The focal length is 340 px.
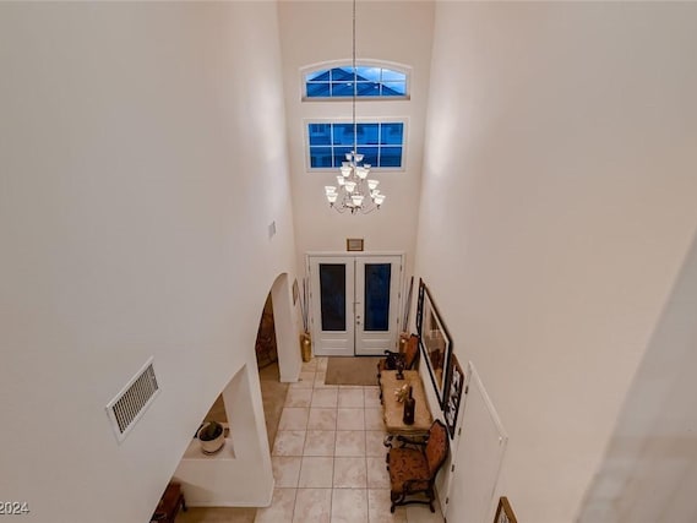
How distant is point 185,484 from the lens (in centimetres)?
425

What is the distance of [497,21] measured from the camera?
2.77 meters

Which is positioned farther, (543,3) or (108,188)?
(543,3)

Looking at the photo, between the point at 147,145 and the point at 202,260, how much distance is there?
0.94 metres

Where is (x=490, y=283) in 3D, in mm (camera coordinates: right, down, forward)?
(1167, 180, 2809)

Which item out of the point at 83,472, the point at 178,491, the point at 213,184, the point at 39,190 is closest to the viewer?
the point at 39,190

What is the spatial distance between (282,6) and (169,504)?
22.0ft

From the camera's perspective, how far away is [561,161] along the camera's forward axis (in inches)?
72.4

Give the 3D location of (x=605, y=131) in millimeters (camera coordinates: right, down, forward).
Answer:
(1126, -568, 1493)

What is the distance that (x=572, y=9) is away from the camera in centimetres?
175

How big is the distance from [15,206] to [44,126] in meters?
0.33

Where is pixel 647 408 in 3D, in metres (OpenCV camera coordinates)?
(1.14, 0.56, 1.30)

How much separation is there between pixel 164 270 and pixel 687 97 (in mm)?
2549

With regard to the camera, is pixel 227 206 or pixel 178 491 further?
pixel 178 491

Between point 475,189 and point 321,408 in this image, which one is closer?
point 475,189

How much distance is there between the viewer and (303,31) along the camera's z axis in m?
5.20

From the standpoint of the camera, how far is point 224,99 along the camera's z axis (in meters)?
3.07

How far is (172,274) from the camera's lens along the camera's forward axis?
223cm

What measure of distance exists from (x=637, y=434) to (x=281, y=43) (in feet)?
19.6

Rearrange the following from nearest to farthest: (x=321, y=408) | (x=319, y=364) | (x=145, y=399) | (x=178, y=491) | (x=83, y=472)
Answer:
(x=83, y=472), (x=145, y=399), (x=178, y=491), (x=321, y=408), (x=319, y=364)

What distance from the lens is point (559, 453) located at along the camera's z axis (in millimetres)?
1782

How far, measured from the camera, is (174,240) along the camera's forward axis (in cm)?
226

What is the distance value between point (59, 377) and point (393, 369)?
541 cm
